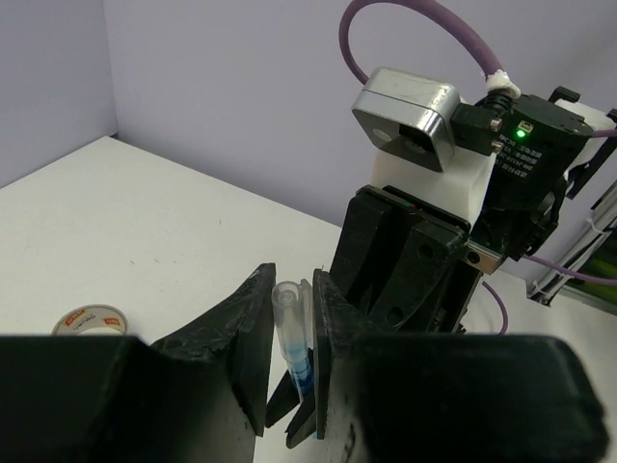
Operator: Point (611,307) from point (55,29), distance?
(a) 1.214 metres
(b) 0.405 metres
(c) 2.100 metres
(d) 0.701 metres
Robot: (a)
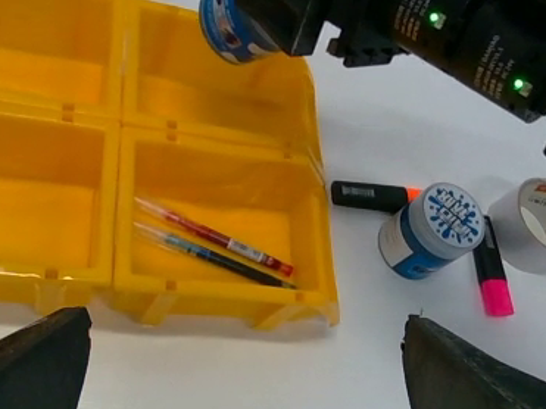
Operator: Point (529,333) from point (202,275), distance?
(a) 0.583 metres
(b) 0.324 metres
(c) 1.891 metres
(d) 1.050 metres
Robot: (b)
